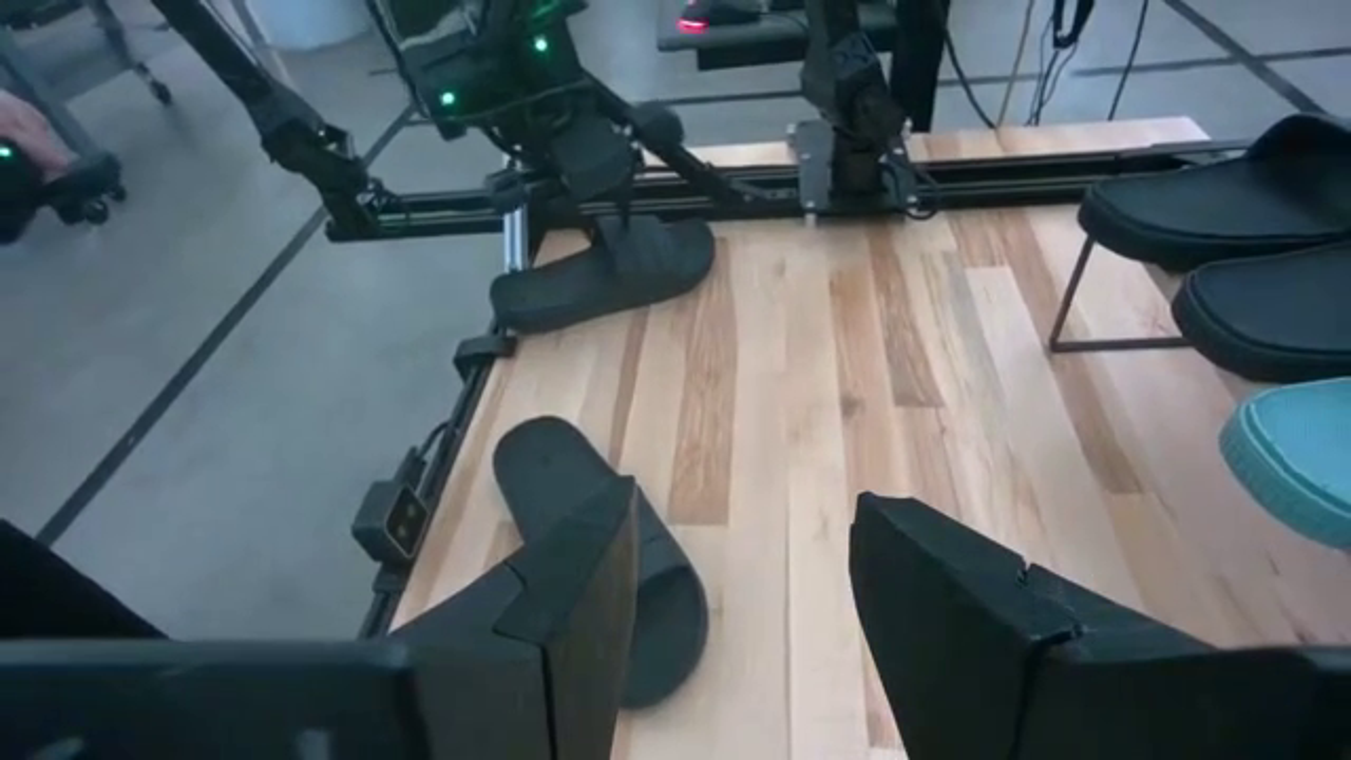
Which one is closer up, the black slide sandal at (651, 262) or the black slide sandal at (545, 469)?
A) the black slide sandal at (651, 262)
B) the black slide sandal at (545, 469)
B) the black slide sandal at (545, 469)
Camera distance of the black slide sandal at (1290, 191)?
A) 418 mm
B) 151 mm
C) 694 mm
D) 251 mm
A) 418 mm
